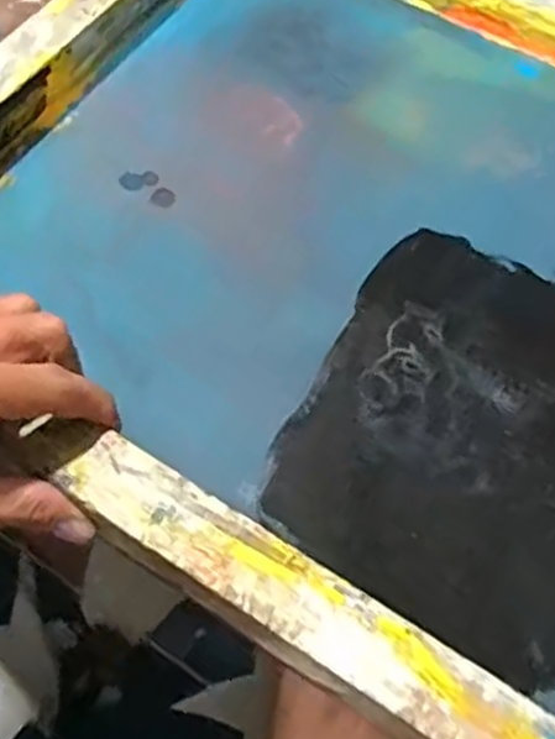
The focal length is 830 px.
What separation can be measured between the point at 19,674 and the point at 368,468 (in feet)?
0.924

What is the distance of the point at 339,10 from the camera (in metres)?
0.545

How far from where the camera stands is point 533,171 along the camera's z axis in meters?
0.485

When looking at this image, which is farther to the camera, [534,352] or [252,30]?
[252,30]

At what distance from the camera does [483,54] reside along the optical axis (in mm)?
538

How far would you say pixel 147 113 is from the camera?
0.465 m

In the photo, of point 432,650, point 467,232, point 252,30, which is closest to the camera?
point 432,650

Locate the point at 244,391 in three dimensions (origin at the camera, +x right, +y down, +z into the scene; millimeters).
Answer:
(-16, 9, 397)

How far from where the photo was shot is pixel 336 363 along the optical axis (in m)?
0.405

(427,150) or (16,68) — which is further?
(427,150)

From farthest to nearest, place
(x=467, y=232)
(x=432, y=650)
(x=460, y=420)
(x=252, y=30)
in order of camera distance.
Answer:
(x=252, y=30) → (x=467, y=232) → (x=460, y=420) → (x=432, y=650)

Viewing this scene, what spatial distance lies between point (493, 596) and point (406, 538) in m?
0.039

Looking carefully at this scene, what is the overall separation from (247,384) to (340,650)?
12.8cm

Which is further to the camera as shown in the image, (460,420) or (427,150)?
(427,150)

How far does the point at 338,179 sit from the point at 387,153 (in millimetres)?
36

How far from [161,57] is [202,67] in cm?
2.6

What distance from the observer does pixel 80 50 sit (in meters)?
0.452

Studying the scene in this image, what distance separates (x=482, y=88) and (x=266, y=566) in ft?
1.120

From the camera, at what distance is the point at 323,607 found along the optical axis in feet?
1.041

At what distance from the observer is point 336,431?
390 millimetres

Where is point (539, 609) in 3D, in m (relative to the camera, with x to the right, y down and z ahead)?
(0.102, 0.092, 0.367)

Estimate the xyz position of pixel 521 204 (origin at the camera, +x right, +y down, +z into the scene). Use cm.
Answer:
(13.4, -9.3, 47.0)

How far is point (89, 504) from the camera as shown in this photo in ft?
1.046
